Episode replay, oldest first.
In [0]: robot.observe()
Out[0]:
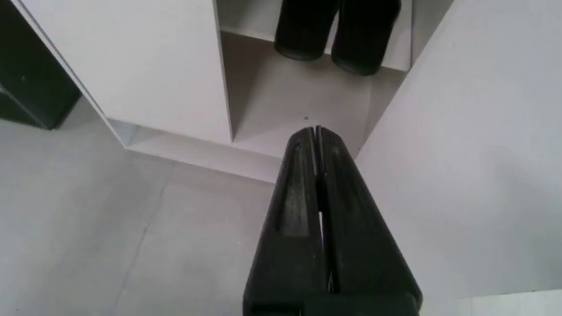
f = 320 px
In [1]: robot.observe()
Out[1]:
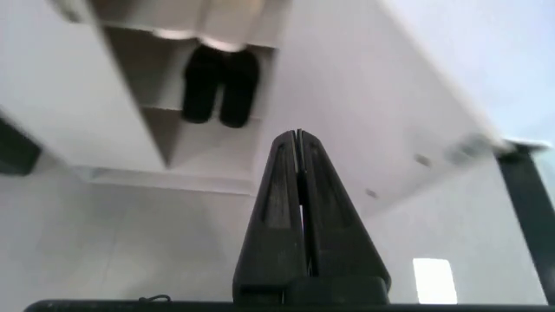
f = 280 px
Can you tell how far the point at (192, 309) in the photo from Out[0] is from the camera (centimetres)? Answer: The point at (192, 309) in the photo from Out[0] appears at a camera distance of 64 cm.
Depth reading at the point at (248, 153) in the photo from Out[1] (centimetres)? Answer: The point at (248, 153) in the photo from Out[1] has a depth from the camera of 90 cm.
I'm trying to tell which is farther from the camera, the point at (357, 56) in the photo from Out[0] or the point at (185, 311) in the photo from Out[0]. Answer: Of the point at (357, 56) in the photo from Out[0] and the point at (185, 311) in the photo from Out[0], the more distant from the viewpoint is the point at (185, 311) in the photo from Out[0].
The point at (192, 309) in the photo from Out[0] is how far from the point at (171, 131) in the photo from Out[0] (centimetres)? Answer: A straight line from the point at (171, 131) in the photo from Out[0] to the point at (192, 309) in the photo from Out[0] would be 37 cm long.
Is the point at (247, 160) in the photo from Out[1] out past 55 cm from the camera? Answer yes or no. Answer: yes
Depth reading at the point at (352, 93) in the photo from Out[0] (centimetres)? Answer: Looking through the camera, the point at (352, 93) in the photo from Out[0] is about 76 cm away.
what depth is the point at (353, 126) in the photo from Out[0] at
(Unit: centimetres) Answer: The image puts the point at (353, 126) in the photo from Out[0] at a depth of 72 cm.
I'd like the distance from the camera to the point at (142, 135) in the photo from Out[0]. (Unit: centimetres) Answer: From where the picture was taken, the point at (142, 135) in the photo from Out[0] is about 77 cm away.
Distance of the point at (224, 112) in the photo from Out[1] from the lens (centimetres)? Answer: The depth of the point at (224, 112) in the photo from Out[1] is 66 cm.
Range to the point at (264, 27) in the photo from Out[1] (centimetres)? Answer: Measured from the camera, the point at (264, 27) in the photo from Out[1] is 48 cm away.
